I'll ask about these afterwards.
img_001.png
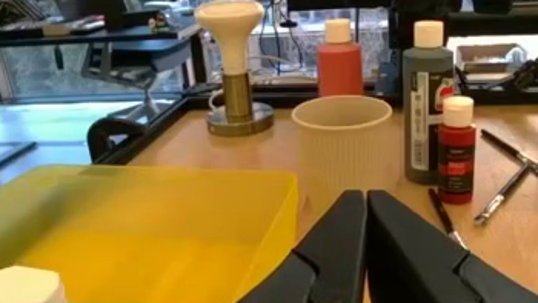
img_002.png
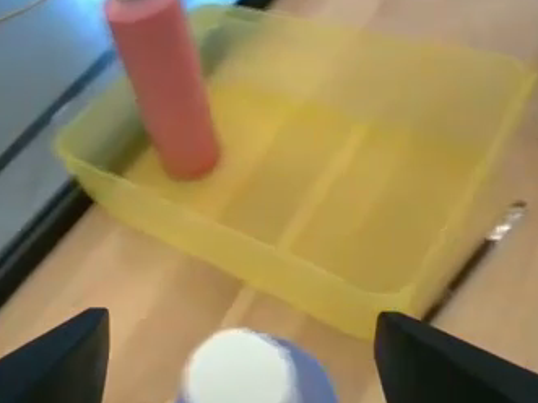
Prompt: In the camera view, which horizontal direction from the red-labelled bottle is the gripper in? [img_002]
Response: right

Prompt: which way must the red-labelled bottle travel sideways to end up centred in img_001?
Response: left

